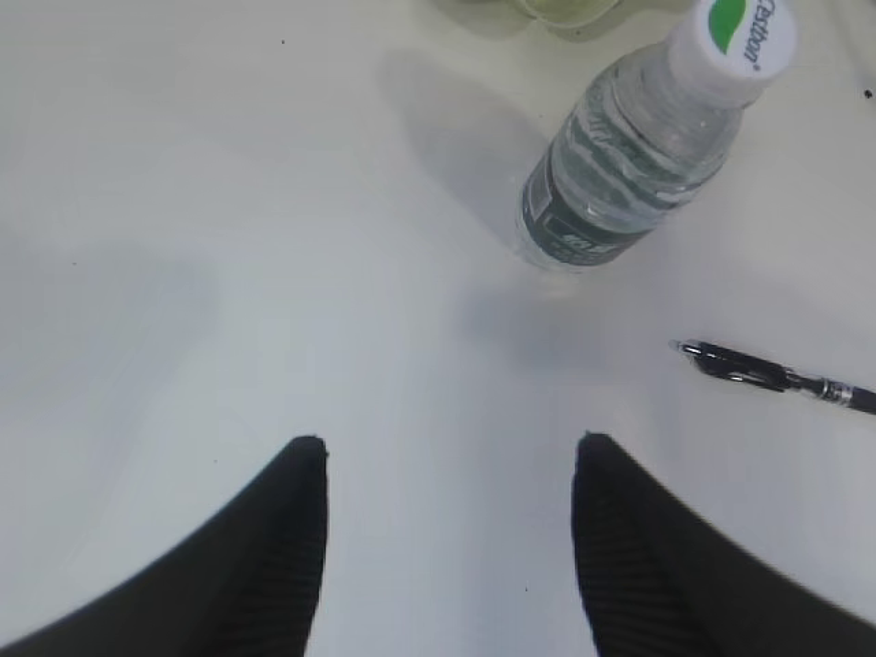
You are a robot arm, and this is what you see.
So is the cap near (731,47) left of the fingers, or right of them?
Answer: right
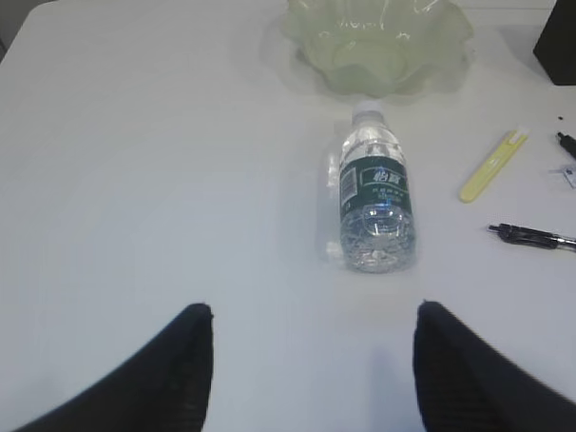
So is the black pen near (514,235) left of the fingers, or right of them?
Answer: right
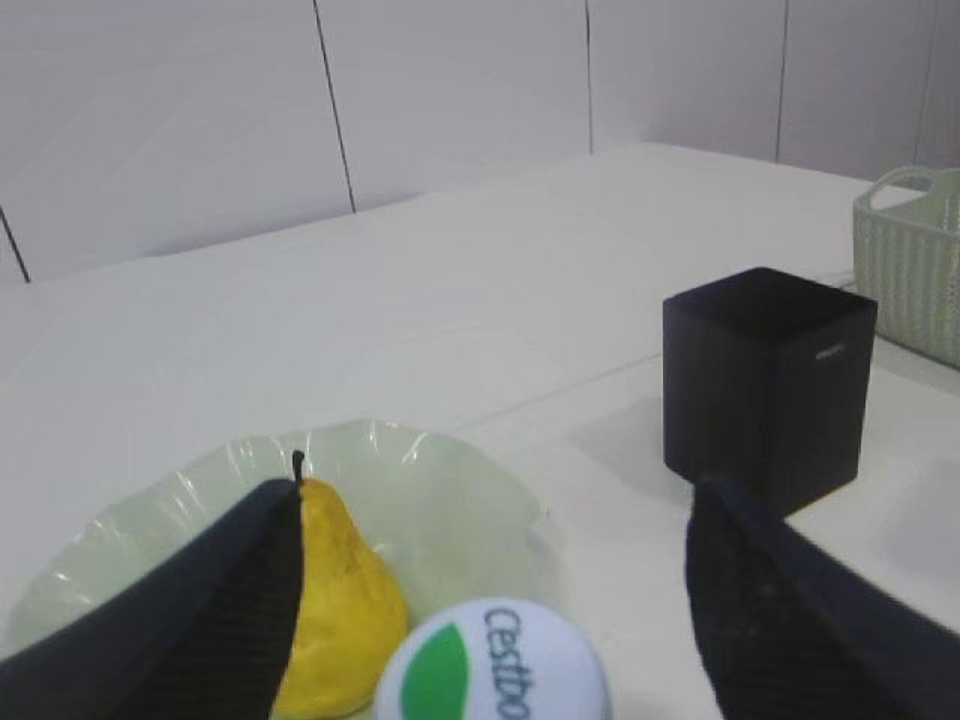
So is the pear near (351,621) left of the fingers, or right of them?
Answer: left
